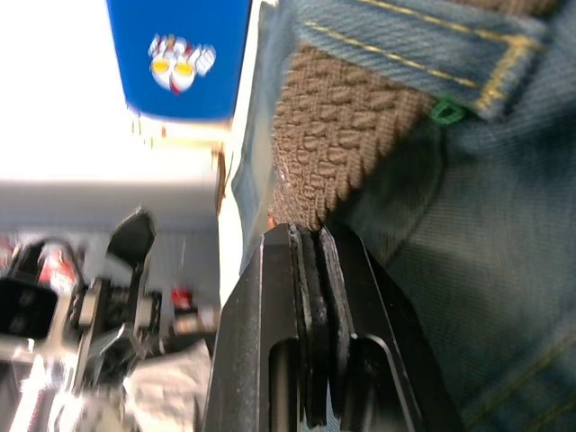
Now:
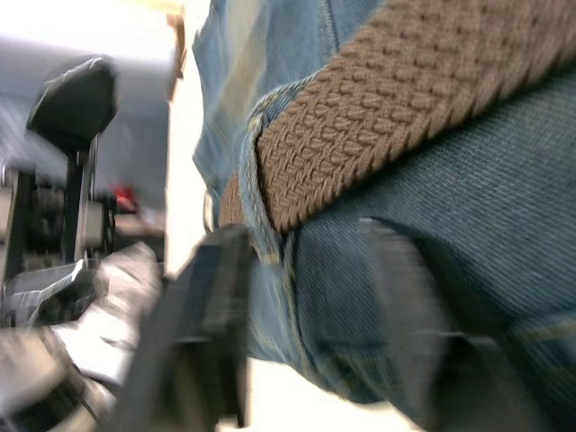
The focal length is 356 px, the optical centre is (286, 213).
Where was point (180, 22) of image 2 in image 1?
[221, 151]
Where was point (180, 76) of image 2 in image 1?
[224, 196]
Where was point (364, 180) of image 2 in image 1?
moved
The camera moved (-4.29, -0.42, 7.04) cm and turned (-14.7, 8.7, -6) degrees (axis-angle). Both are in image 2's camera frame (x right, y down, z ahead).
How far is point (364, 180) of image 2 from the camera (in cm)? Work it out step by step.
Match in image 1: it moved, so can't triangulate
Depth by eye: about 9.0 cm
